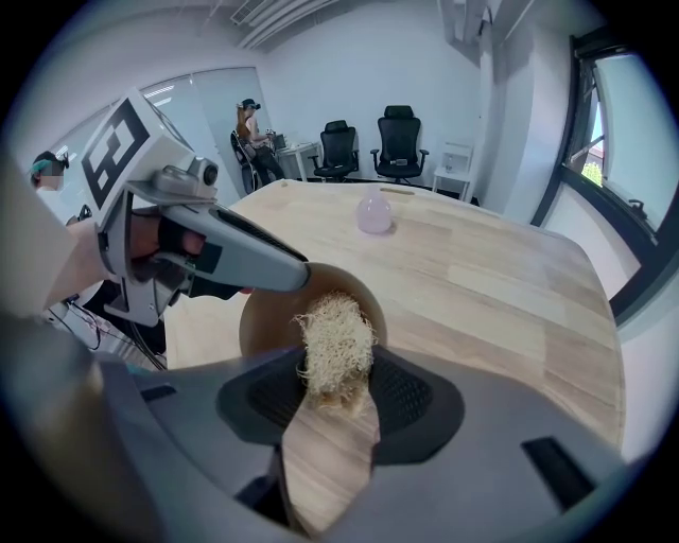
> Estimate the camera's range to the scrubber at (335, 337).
Close to 0.3 feet.
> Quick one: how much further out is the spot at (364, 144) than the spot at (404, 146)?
Approximately 1.1 feet.
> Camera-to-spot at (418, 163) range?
Around 5.7 feet.
